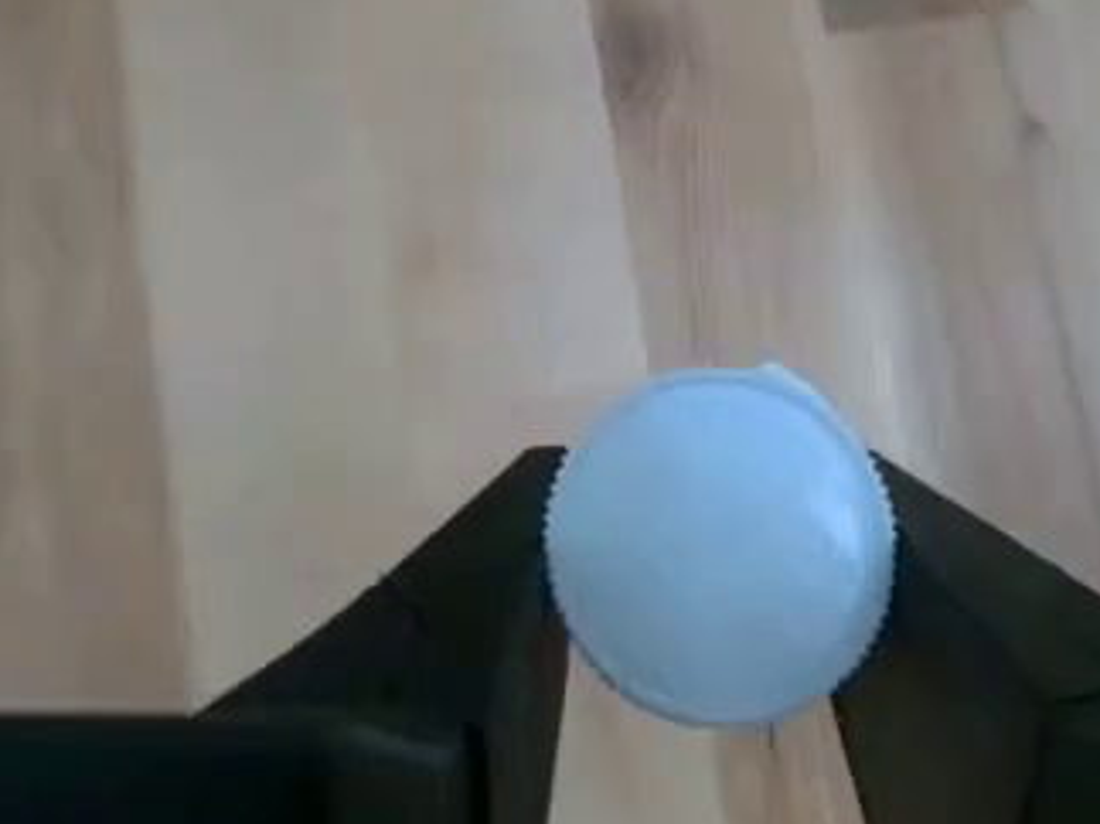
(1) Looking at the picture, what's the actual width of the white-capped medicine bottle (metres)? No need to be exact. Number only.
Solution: 0.03
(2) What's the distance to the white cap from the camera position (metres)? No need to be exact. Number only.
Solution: 0.09
